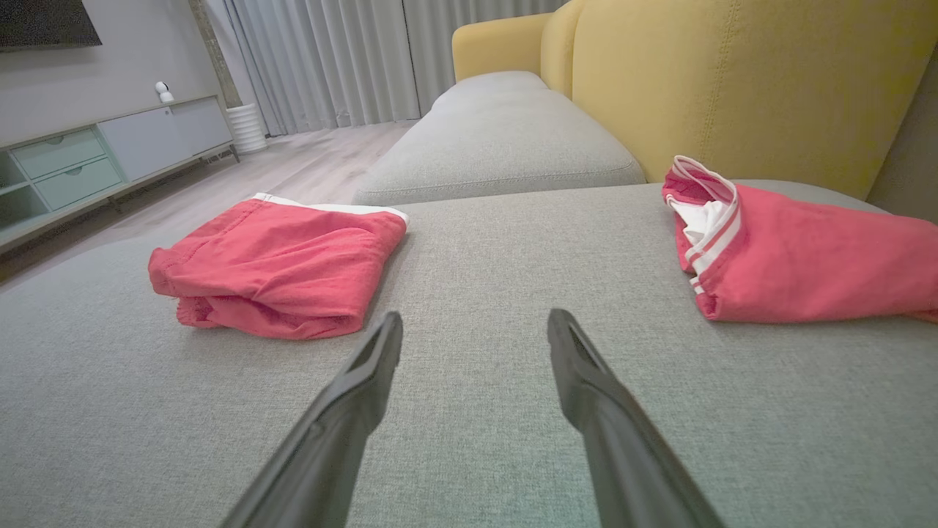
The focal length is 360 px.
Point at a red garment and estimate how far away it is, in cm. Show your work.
Pixel: (272, 273)
Edge pixels: (152, 253), (379, 278)
Span in pixels = √((379 − 152)² + (278 − 253)²) = 228 px
Actual span ≈ 16.4 cm
Distance = focal length × actual span ÷ span in pixels = 360 × 16.4 ÷ 228 = 25.9 cm
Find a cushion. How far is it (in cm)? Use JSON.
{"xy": [503, 140], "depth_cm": 72.8}
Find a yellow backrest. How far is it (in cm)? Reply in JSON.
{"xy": [760, 86], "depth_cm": 47.0}
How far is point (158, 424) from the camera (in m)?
0.204
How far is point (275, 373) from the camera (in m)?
0.222
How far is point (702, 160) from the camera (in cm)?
54.5
